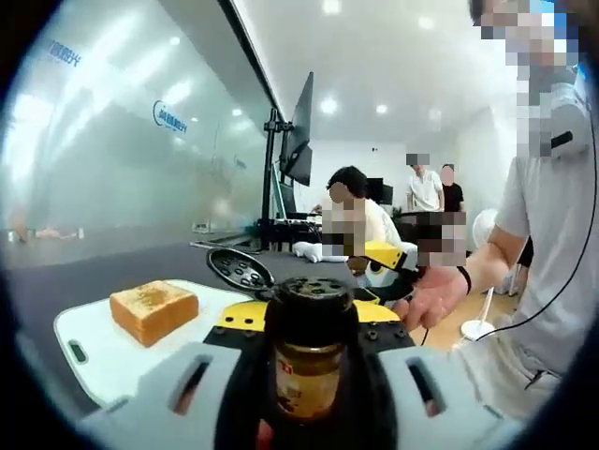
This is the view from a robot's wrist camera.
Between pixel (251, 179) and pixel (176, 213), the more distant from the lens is pixel (251, 179).
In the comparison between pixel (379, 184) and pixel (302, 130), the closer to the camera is pixel (302, 130).
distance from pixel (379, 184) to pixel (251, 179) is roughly 2351 millimeters
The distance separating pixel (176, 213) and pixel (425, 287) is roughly 940 millimeters.
